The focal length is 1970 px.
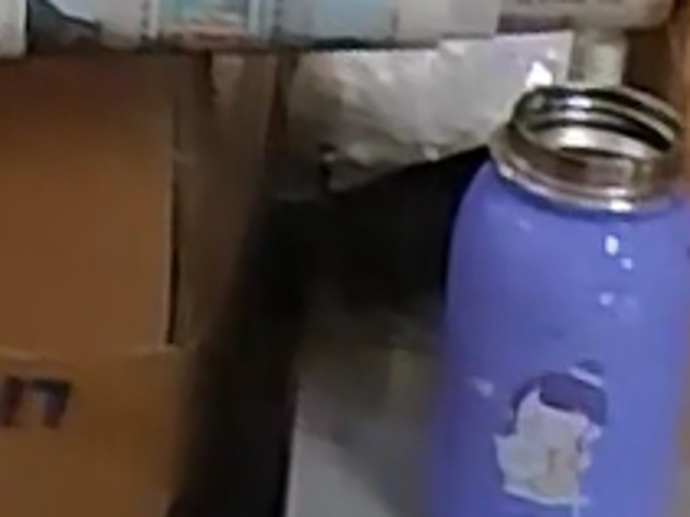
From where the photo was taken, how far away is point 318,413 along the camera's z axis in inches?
27.19

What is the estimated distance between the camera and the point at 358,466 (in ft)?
2.17

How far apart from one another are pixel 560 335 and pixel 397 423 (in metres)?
0.14

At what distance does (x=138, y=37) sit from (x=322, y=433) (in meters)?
0.17

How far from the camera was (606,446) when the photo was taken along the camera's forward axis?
57.4cm

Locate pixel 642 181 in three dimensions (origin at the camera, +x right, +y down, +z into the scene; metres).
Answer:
(0.083, -0.021, 0.547)

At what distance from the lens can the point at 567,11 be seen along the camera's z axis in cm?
61.1

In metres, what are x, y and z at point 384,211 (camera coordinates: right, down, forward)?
(0.016, -0.019, 0.790)

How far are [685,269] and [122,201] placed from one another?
0.22 metres

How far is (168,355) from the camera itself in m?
0.73

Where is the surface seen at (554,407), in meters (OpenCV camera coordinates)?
(0.060, 0.043, 0.561)

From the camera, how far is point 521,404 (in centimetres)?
56.3

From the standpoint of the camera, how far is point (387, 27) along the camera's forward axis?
597 mm

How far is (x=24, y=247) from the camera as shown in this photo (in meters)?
0.70

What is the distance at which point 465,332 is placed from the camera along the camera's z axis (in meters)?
0.57
